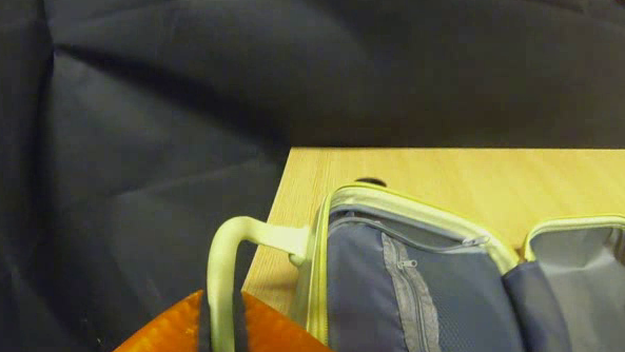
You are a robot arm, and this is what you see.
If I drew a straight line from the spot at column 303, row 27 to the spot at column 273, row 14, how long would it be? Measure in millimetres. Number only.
53
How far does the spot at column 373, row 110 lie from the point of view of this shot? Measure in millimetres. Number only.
598
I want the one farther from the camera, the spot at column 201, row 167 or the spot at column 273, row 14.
spot at column 201, row 167
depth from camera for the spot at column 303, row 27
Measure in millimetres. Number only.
492
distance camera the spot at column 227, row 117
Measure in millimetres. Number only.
607
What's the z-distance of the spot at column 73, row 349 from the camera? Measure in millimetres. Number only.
477
